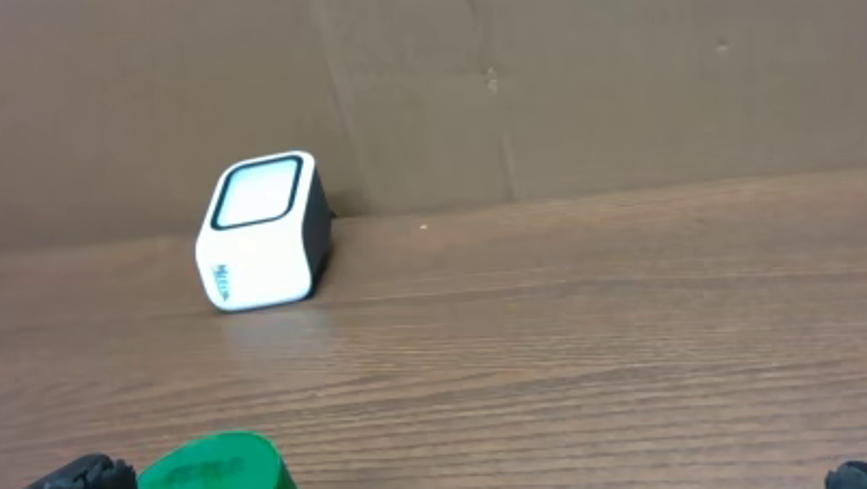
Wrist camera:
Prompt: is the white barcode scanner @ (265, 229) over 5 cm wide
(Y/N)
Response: Y

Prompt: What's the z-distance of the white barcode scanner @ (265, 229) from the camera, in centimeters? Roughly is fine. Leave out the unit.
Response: 55

